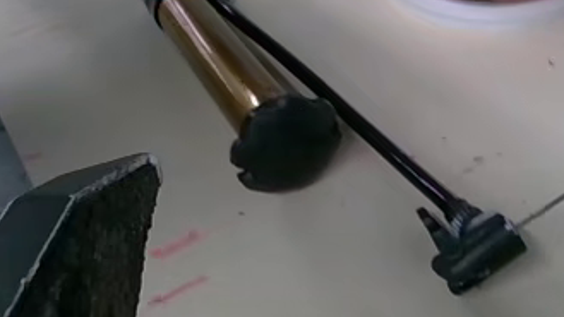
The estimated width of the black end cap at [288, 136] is 2 inches.
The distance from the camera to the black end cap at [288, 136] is 10 inches.
